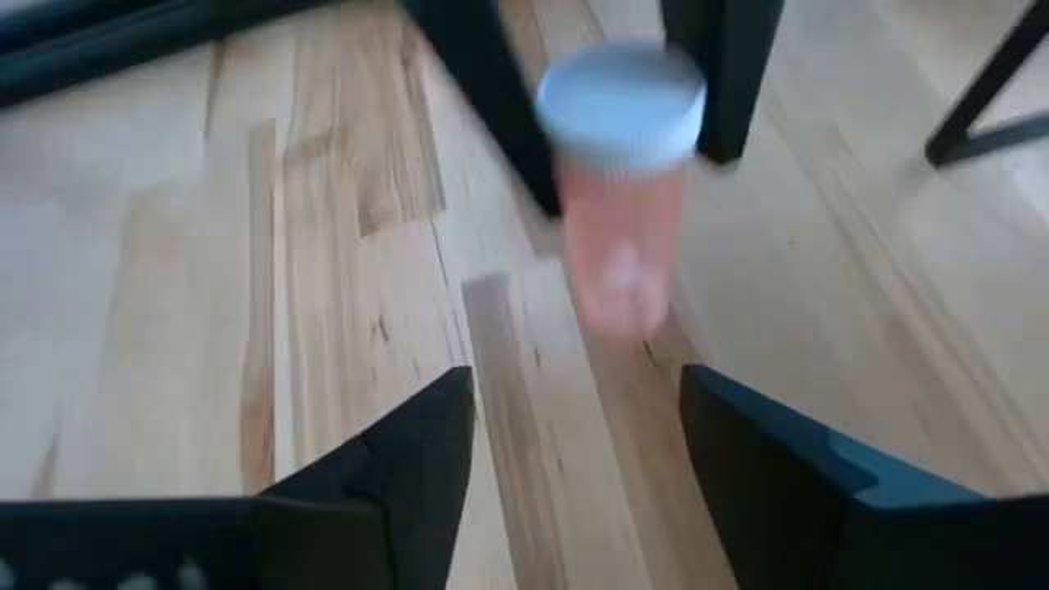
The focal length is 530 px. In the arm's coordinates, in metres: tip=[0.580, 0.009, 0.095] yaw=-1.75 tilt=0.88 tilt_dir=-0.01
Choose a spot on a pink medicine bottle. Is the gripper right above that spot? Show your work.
Pink medicine bottle: pixel (620, 100)
Where the gripper would land: (616, 471)
Gap right in the image ≈ 0.013 m
Gap up in the image ≈ 0.036 m
Image right, in the arm's axes = (cos(yaw), sin(yaw)) = (cos(-1.75), sin(-1.75)) = (-0.178, -0.984)
Image up, in the arm's axes = (-sin(yaw), cos(yaw)) = (0.984, -0.178)
Move = gap right * image right + gap up * image up = 0.013 * (-0.178, -0.984) + 0.036 * (0.984, -0.178) = (0.033, -0.019) m
Goal = tip + move = (0.580, 0.009) + (0.033, -0.019) = (0.613, -0.010) m
Length of the move = sqrt(0.033^2 + (-0.019)^2) = 0.038 m
Lined up (within 0.02 m)? 0.038 >= 0.02, so no
